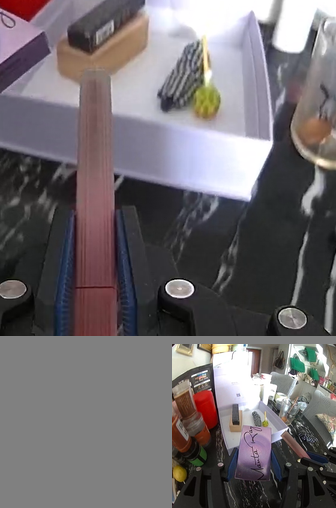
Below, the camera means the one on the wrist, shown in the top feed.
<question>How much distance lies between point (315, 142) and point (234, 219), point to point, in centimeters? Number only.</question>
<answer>10.3</answer>
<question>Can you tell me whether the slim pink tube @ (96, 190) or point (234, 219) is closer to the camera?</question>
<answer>slim pink tube @ (96, 190)</answer>
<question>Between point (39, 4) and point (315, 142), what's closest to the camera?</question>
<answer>point (315, 142)</answer>
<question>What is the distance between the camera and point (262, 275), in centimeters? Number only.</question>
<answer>24.3</answer>
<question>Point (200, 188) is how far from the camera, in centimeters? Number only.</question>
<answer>28.2</answer>
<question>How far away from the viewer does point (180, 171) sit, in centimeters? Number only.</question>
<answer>27.1</answer>
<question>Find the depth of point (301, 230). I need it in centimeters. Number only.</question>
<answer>27.0</answer>
